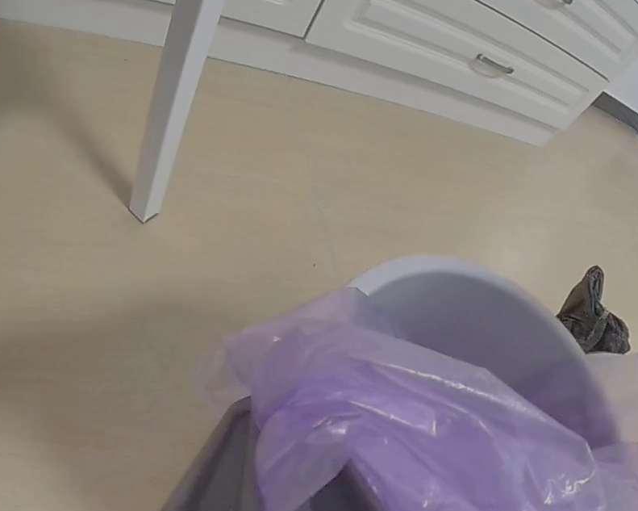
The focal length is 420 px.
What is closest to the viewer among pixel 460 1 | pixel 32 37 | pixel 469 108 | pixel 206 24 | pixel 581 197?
pixel 206 24

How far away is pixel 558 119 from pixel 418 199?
1.976ft

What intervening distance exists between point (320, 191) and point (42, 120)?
37.8 centimetres

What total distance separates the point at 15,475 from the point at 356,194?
0.524m

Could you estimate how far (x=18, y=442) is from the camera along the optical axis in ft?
0.892

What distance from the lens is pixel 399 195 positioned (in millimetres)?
658

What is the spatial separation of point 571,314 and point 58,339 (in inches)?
22.84

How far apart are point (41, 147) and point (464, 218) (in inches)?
25.50

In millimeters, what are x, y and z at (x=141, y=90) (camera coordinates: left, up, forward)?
(248, 228, 523)

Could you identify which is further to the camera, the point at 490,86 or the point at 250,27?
the point at 490,86

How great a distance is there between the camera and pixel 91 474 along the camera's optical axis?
0.950ft

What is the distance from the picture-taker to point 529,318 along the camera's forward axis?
0.252 meters

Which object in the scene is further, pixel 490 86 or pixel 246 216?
pixel 490 86

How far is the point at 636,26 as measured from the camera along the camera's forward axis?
2.403ft

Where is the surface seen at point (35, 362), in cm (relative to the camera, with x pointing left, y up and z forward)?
(23.7, -9.9, 30.7)

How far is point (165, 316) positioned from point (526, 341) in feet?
1.007

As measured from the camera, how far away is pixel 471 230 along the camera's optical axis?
700 mm

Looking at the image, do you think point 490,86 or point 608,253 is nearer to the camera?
point 490,86

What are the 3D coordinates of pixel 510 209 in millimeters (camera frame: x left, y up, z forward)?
(-383, 83, 802)

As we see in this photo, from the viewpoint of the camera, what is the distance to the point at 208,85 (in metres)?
0.597

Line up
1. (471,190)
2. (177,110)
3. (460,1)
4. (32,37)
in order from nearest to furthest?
(177,110) → (32,37) → (460,1) → (471,190)

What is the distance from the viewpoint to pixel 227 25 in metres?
0.589

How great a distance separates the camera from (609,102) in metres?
1.796
